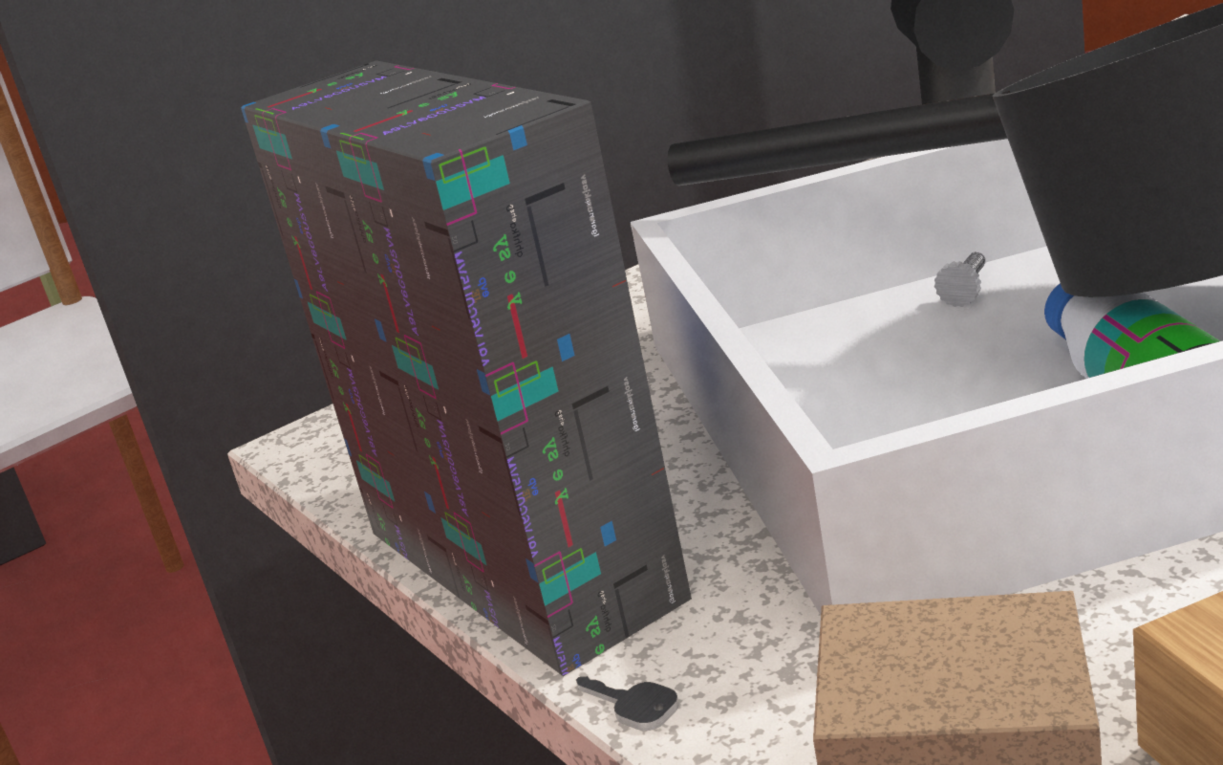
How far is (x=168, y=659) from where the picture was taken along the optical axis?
205.2 centimetres

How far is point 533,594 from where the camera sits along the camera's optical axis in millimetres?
551

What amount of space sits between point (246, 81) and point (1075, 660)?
0.634 m

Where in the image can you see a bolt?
[960,280]

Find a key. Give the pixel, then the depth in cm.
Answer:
(635, 702), 53.4 cm

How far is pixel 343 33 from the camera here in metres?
0.896

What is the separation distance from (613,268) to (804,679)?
16.5 centimetres

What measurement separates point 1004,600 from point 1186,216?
23.2 centimetres

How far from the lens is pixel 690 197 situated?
108.7 centimetres

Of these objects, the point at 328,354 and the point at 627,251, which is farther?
the point at 627,251

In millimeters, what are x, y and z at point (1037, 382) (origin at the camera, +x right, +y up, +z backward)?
(201, 0, -690)

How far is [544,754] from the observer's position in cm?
114.6

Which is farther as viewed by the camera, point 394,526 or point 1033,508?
point 394,526

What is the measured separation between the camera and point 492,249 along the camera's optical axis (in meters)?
0.493

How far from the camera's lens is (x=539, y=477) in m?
0.530

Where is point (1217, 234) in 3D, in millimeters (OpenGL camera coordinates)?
(242, 59, -582)

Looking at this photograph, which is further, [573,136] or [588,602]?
[588,602]

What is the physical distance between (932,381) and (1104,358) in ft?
0.320

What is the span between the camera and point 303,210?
58.7cm
